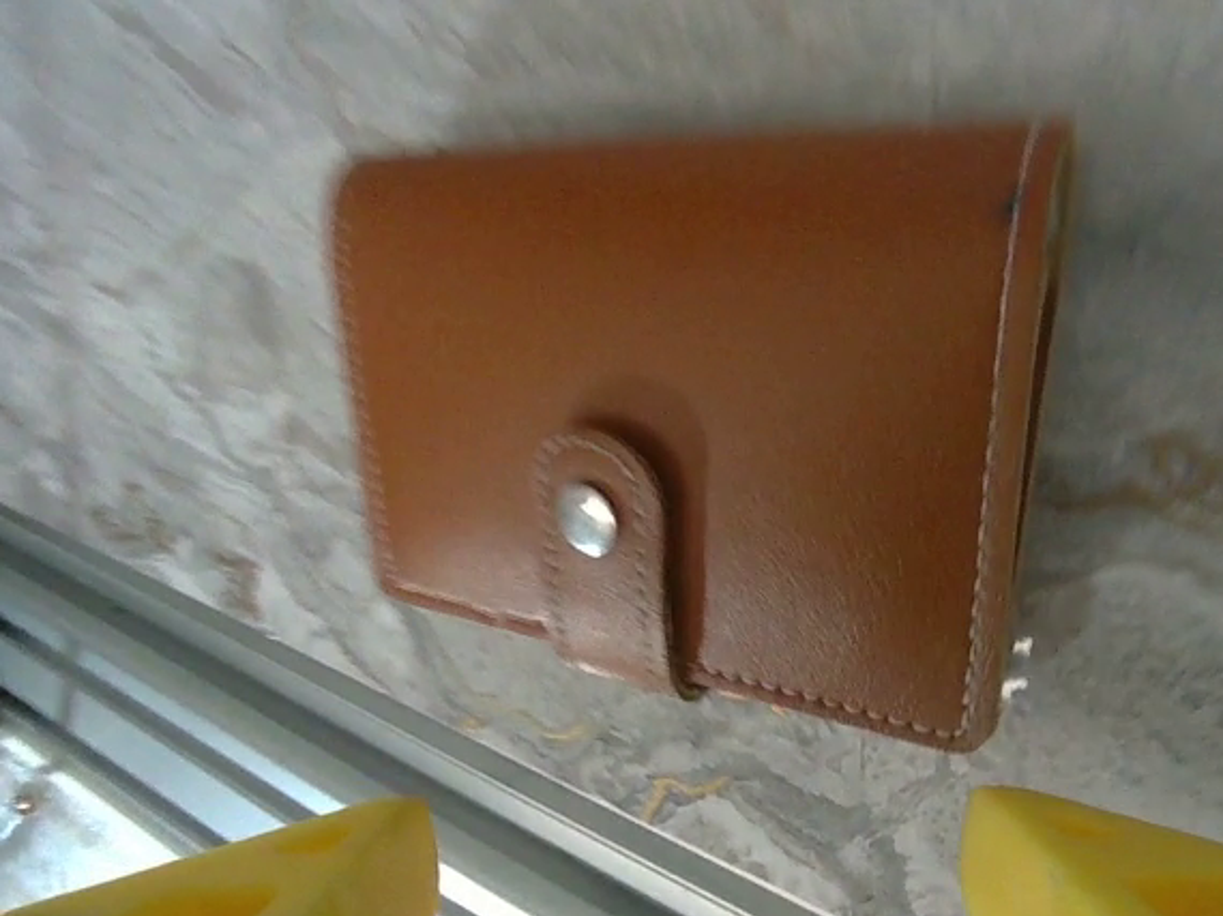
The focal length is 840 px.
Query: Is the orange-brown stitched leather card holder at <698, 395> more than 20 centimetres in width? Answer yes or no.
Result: no
